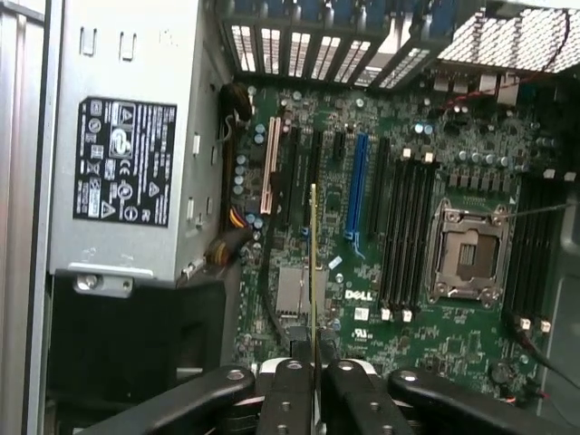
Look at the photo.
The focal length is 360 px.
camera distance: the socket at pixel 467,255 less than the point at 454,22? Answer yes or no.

no

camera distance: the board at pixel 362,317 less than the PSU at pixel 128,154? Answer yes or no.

no

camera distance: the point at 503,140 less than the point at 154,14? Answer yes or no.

no

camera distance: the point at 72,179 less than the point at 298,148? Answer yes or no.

yes

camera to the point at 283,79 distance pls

The camera is separated from the point at 283,79 by 0.327 m.

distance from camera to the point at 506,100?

Measured from the camera, the point at 506,100 is 0.307 m away.

